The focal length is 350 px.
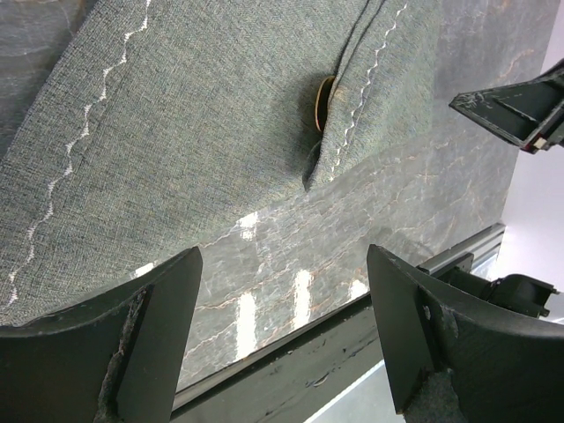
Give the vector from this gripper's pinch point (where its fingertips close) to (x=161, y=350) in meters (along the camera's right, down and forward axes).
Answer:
(-0.036, 0.023, -0.045)

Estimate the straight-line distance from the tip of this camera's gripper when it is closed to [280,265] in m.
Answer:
0.161

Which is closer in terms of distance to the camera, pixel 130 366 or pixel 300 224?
pixel 130 366

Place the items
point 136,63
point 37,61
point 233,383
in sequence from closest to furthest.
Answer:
point 37,61 < point 136,63 < point 233,383

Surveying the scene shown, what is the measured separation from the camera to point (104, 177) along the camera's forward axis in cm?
18.7

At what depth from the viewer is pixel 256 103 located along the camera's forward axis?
0.792 ft

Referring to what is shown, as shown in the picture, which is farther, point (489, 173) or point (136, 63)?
point (489, 173)

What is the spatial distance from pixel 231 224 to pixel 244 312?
0.277ft

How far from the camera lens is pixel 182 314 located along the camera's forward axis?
4.87 inches

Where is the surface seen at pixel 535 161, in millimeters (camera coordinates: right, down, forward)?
(526, -109, 723)

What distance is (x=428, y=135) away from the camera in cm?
42.7

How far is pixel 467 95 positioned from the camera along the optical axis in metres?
0.356

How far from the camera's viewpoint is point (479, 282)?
0.561 m

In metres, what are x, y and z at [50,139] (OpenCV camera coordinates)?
(-0.114, -0.035, 0.165)

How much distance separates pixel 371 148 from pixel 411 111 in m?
0.087

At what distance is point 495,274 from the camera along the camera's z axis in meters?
0.841

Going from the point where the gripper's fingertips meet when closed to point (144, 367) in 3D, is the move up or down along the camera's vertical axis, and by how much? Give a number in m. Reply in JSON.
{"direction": "down", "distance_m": 0.022}

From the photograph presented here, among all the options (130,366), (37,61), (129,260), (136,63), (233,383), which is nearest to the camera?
(130,366)

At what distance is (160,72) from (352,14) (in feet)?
0.573

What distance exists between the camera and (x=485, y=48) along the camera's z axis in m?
0.468

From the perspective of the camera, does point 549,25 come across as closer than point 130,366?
No

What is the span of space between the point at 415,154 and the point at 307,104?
0.655 ft

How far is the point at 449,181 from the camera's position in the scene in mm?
512

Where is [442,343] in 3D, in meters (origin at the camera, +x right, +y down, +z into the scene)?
(0.036, 0.030, 0.079)

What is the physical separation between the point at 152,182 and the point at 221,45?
3.73 inches

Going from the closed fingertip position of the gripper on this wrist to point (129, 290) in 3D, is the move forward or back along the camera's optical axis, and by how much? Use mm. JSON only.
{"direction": "back", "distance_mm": 53}

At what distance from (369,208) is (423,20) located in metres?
0.201
